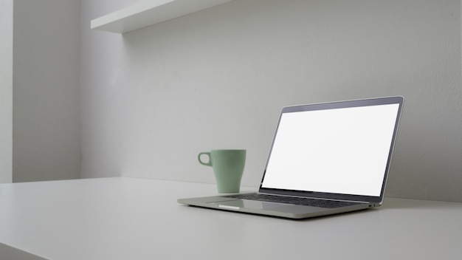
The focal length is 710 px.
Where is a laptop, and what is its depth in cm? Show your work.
Pixel: (322, 160)
Edges: (180, 202), (399, 116)
Size in pixels = √((399 - 180)² + (202 - 116)²) = 235 px
Physical size ≈ 46.5 cm
Depth = focal length · physical size / size in pixels = 710 · 46.5 / 235 = 140.5 cm
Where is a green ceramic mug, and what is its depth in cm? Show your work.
Pixel: (226, 168)
Edges: (216, 150), (238, 191)
Size in pixels = √((238 - 216)² + (191 - 150)²) = 47 px
Physical size ≈ 10.5 cm
Depth = focal length · physical size / size in pixels = 710 · 10.5 / 47 = 158.6 cm
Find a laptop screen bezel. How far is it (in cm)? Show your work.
Pixel: (338, 106)
Edges: (260, 192), (403, 100)
Size in pixels = √((403 - 260)² + (192 - 100)²) = 170 px
Physical size ≈ 33.6 cm
Depth = focal length · physical size / size in pixels = 710 · 33.6 / 170 = 140.3 cm
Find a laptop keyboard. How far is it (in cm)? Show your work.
Pixel: (294, 201)
Edges: (226, 196), (356, 204)
Size in pixels = √((356 - 226)² + (204 - 196)²) = 130 px
Physical size ≈ 24.8 cm
Depth = focal length · physical size / size in pixels = 710 · 24.8 / 130 = 135.4 cm
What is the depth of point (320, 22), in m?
1.642
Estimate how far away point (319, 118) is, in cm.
148.6
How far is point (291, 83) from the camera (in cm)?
170.1
